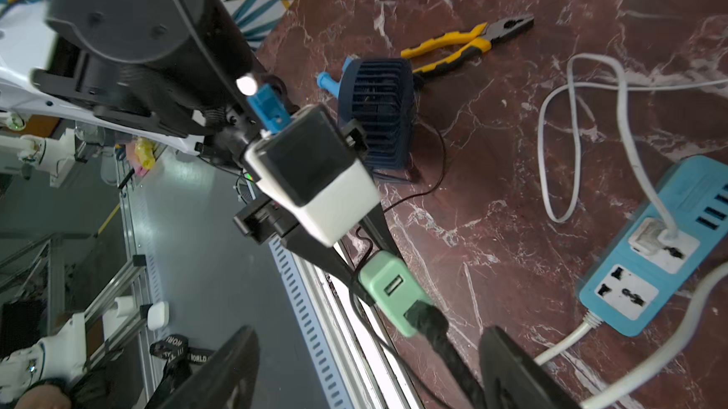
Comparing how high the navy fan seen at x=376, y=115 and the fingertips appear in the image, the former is higher.
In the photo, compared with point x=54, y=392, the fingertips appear higher.
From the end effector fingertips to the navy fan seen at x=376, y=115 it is 24.9 centimeters.
